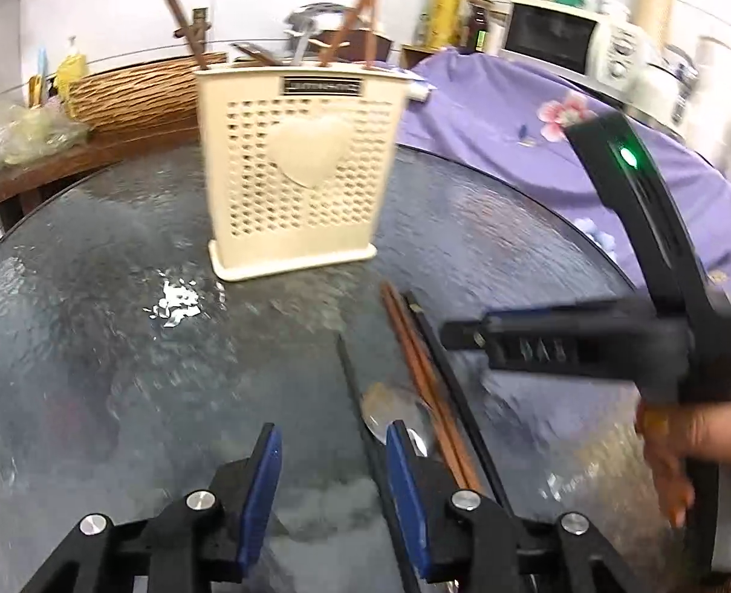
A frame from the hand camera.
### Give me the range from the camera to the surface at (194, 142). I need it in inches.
21.7in

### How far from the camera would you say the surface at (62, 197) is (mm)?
371mm

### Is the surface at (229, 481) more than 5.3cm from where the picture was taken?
yes

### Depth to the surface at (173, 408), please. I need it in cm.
18.0cm

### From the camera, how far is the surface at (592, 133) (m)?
0.115m

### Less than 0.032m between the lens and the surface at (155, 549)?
no

